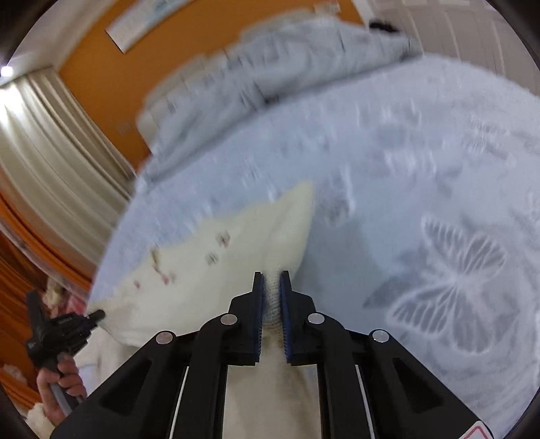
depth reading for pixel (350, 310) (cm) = 17
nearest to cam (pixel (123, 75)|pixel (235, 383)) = pixel (235, 383)
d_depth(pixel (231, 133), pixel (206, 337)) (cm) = 63
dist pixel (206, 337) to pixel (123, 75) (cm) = 231
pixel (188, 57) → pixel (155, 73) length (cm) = 33
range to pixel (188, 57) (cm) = 126
